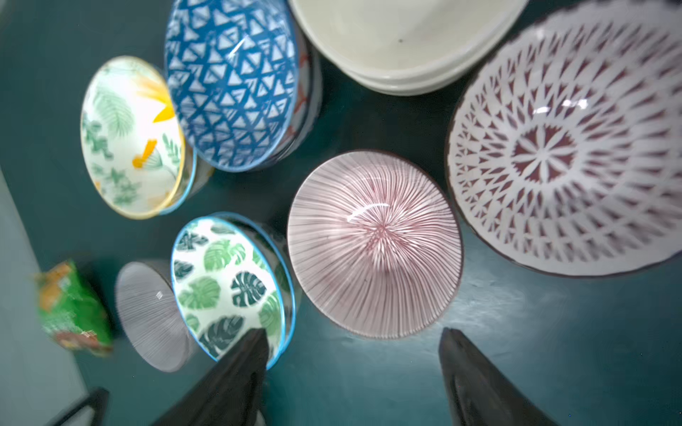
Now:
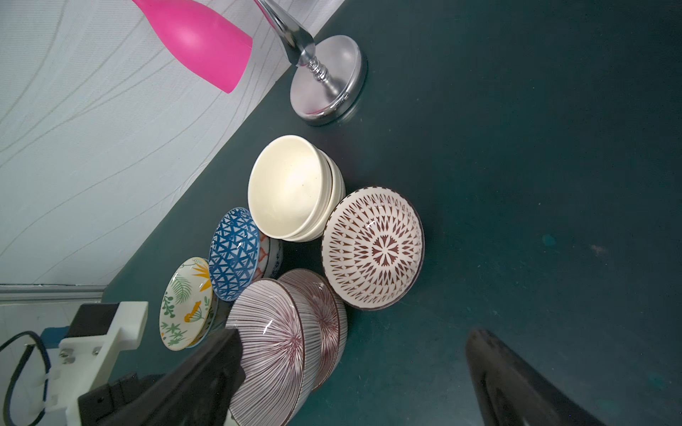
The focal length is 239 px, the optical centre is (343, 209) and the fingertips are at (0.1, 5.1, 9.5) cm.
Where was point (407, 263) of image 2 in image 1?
[592, 194]
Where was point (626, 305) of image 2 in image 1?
out of view
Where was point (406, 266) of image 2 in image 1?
[586, 197]
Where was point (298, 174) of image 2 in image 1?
out of view
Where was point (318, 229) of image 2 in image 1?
[447, 79]
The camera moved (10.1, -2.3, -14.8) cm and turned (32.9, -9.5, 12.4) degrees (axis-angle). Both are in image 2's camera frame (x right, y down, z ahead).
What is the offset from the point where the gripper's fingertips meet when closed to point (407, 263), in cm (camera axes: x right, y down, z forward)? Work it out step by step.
Match in image 1: (592, 194)
Lens distortion: small
Without the rotation = (592, 194) rotated by (-32.9, 9.5, -12.4) degrees = (722, 274)
Shift in x = 722 − 407 = 315 px
Pixels from centre = 722 − 343 = 379 px
Depth = (focal length × move right − pixels from centre × move ahead) / shift = (239 × 10.1 − 379 × (-14.8)) / 315 = (2413.9 − (-5609.2)) / 315 = 8023.1 / 315 = 25.5 cm
Right of the camera ≈ 6.8 cm
Down from the camera ≈ 5.4 cm
From the fingertips = (right, down, depth) − fingertips = (6.8, 5.4, 25.5) − (0.1, 5.1, 9.5) = (6.7, 0.3, 16.0) cm
If I closed now, would that point be between the fingertips? no
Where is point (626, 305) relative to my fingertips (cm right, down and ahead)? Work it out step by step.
Match in image 1: out of view, so can't triangulate
Estimated depth ≈ 18.3 cm
Right of the camera ≈ 21.7 cm
Down from the camera ≈ 6.9 cm
From the fingertips = (right, down, depth) − fingertips = (21.7, 6.9, 18.3) − (0.1, 5.1, 9.5) = (21.6, 1.8, 8.8) cm
If I closed now, would that point be between the fingertips? no
